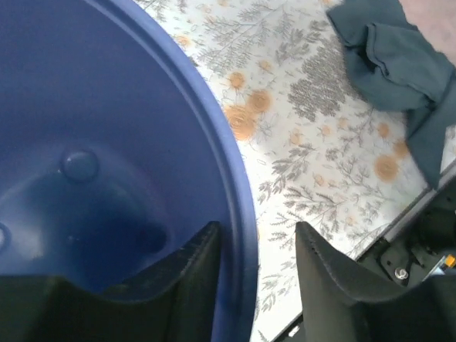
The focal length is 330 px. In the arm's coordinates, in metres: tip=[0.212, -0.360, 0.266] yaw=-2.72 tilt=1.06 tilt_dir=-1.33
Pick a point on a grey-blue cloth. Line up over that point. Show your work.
Grey-blue cloth: at (406, 78)
Where the gripper would land: (197, 230)
Gap right in the picture ≈ 0.260 m
Gap up in the picture ≈ 0.203 m
Picture right, in the arm's axes = (cos(yaw), sin(yaw)) = (cos(-2.72), sin(-2.72)) = (-0.912, -0.409)
Picture up, in the arm's axes = (-sin(yaw), cos(yaw)) = (0.409, -0.912)
Move = gap right * picture right + gap up * picture up = 0.260 * (-0.912, -0.409) + 0.203 * (0.409, -0.912) = (-0.154, -0.291) m
Target = tip + move = (0.212, -0.360) + (-0.154, -0.291) = (0.058, -0.651) m
Distance to move = sqrt((-0.154)^2 + (-0.291)^2) = 0.329 m
Lined up to begin with (within 0.02 m)? 0.329 >= 0.02, so no
